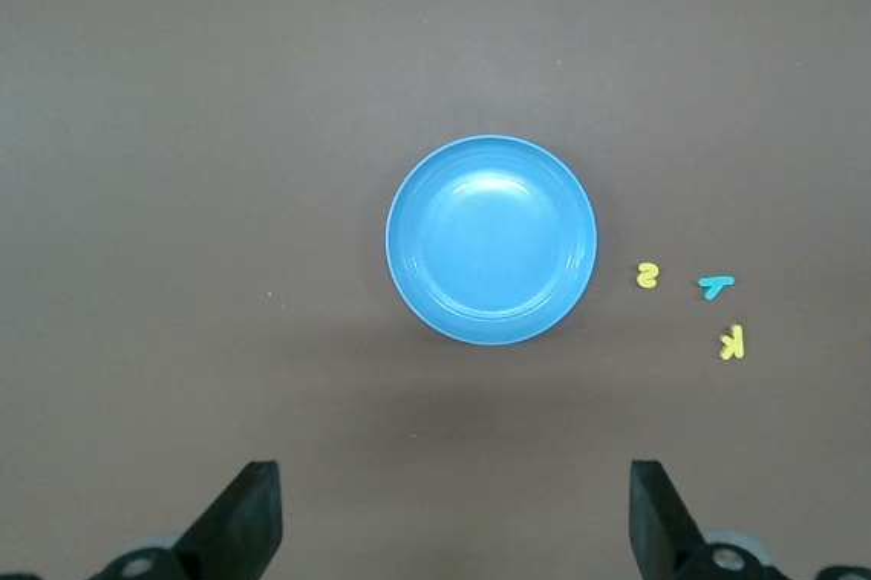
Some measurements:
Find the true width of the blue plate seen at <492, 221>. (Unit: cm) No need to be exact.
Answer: 20 centimetres
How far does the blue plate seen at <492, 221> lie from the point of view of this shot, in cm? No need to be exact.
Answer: 57 centimetres
